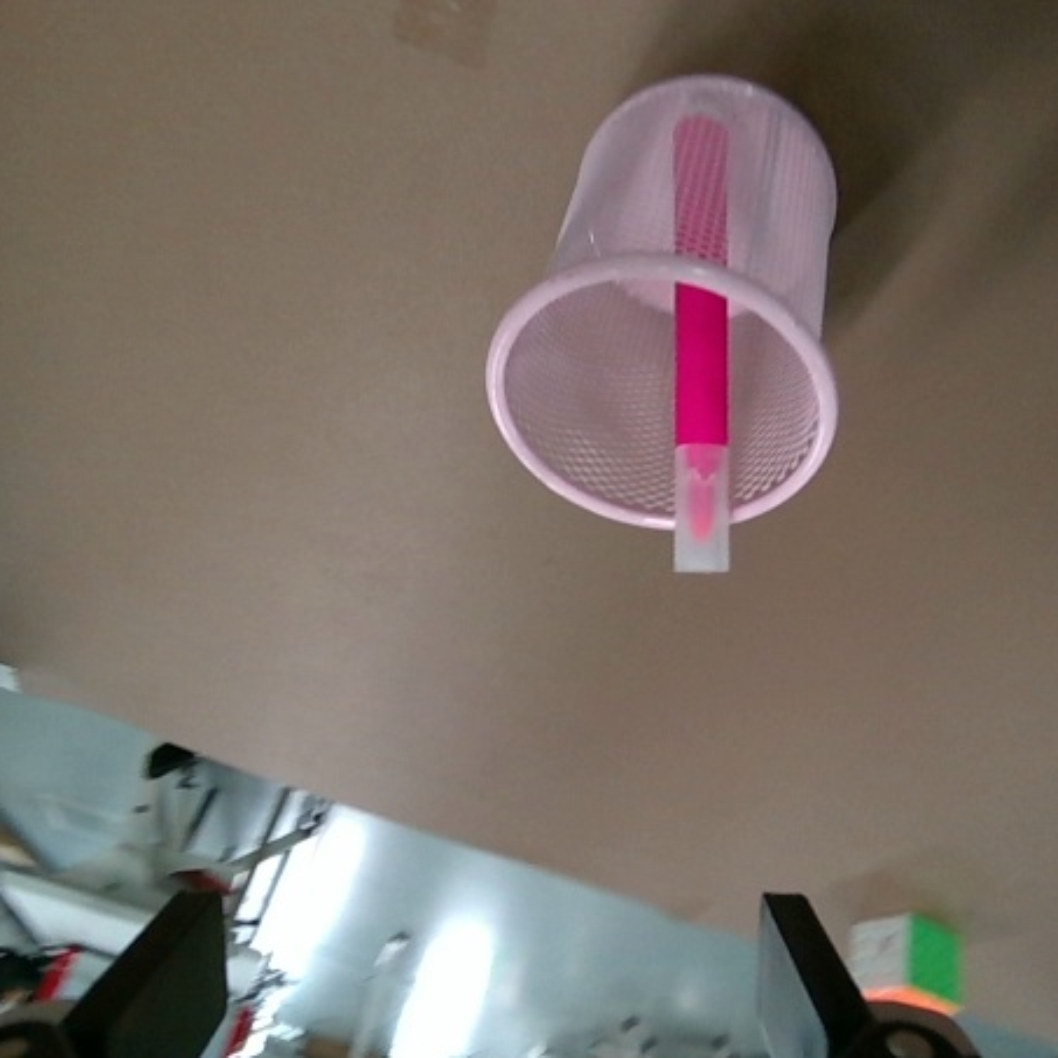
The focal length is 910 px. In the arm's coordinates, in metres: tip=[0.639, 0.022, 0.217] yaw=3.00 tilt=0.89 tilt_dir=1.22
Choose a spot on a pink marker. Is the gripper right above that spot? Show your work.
Pink marker: at (699, 141)
Where the gripper would land: (680, 218)
Gap right in the picture ≈ 0.006 m
Gap up in the picture ≈ 0.045 m
Picture right, in the arm's axes = (cos(yaw), sin(yaw)) = (cos(3.00), sin(3.00)) = (-0.990, 0.141)
Picture up, in the arm's axes = (-sin(yaw), cos(yaw)) = (-0.141, -0.990)
Move = gap right × picture right + gap up × picture up = 0.006 × (-0.990, 0.141) + 0.045 × (-0.141, -0.990) = (-0.012, -0.044) m
Goal = tip + move = (0.639, 0.022) + (-0.012, -0.044) = (0.627, -0.022) m
Distance to move = √((-0.012)² + (-0.044)²) = 0.046 m
Lined up (within 0.02 m)? 0.046 ≥ 0.02, so no
